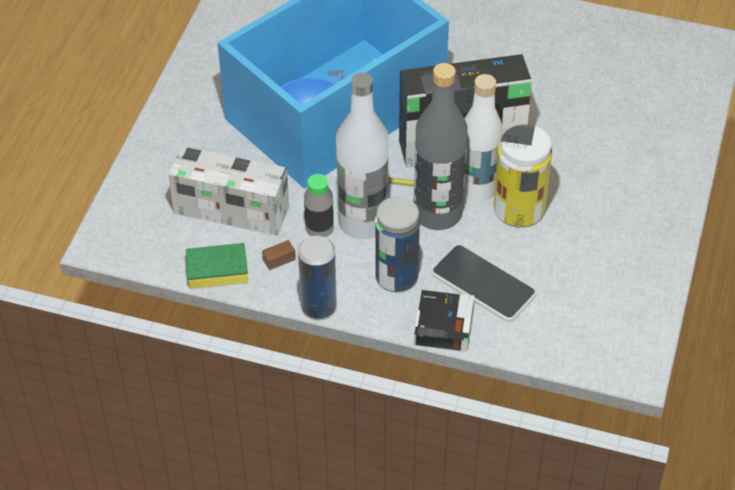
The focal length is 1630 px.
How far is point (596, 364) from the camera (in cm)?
232.3
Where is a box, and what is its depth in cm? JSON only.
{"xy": [230, 190], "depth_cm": 242.4}
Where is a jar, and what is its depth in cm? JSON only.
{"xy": [522, 175], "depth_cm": 239.2}
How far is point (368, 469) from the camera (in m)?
1.960
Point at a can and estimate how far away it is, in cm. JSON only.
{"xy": [317, 277], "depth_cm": 229.6}
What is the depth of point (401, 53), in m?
2.496
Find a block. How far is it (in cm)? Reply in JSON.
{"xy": [279, 255], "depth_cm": 242.1}
